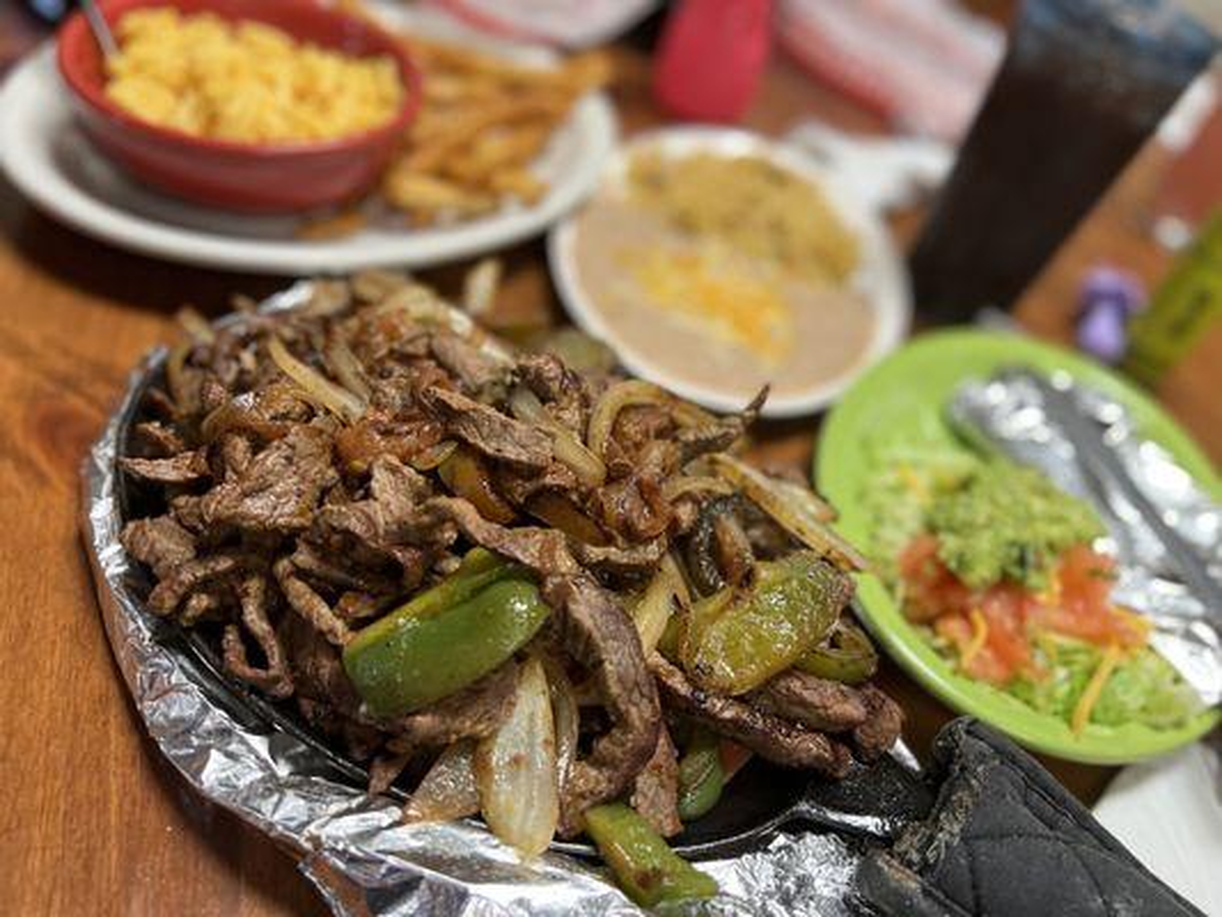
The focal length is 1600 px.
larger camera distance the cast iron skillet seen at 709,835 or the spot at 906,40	the spot at 906,40
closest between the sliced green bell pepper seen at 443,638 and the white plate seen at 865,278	the sliced green bell pepper
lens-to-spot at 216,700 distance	47 cm
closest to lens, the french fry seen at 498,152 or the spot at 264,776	the spot at 264,776
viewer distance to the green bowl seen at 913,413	65 cm
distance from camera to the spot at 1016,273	72 cm
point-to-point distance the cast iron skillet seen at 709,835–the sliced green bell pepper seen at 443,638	10 cm
